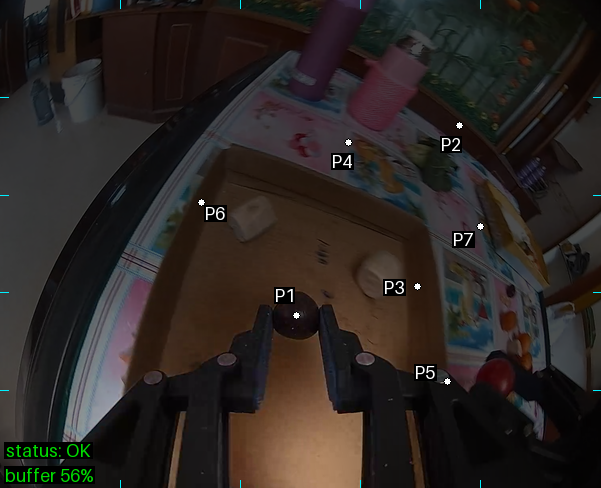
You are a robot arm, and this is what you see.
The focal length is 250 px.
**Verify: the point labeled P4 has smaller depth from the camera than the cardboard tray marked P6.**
nope

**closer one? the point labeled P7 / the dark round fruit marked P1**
dark round fruit marked P1

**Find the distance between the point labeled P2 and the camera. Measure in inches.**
40.4

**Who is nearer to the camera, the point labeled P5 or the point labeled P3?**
point labeled P5

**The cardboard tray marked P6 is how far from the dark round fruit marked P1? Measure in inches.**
4.2

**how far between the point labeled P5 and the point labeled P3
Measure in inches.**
6.7

